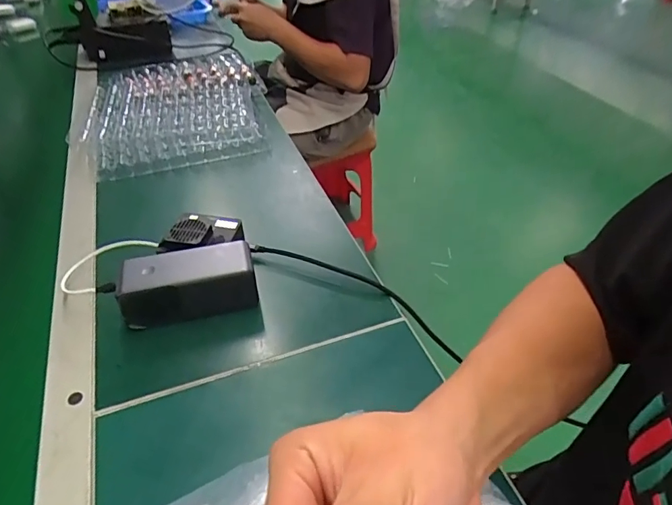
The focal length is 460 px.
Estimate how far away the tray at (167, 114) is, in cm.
81.4
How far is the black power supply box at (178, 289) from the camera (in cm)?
46.9
